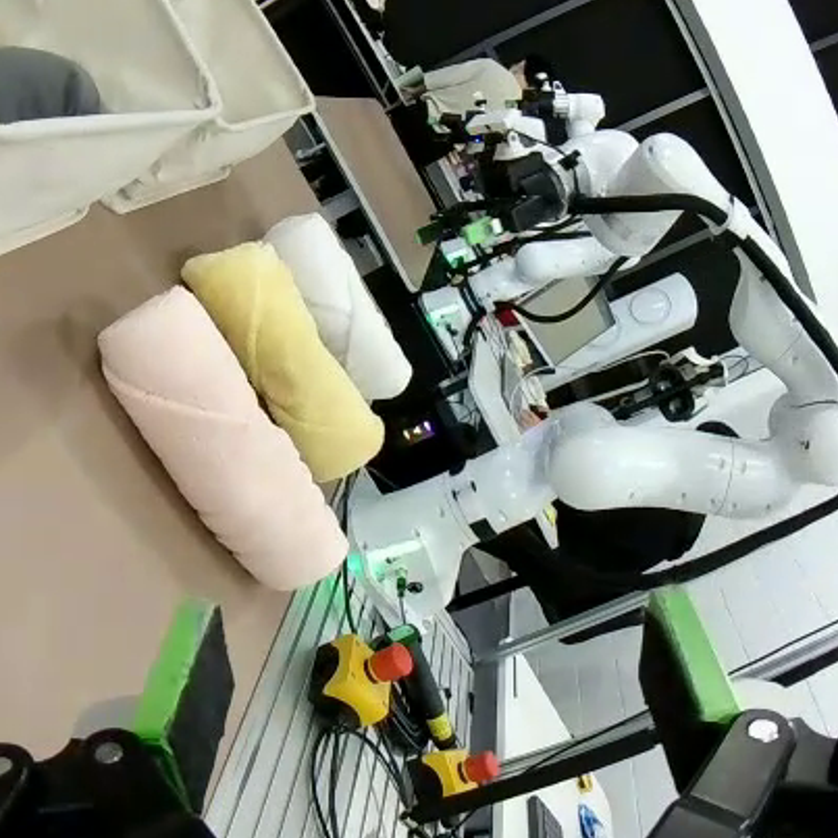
[request] I'm wondering whether the towel at (173,373) is less wide than 5 centimetres.
[reply] No
[request] Give me the range from the camera to the towel at (173,373).
[reply] 43.4 centimetres
[request] Please estimate the real-world length of the towel at (173,373), taking its longest visible dimension.
[reply] 20.9 centimetres
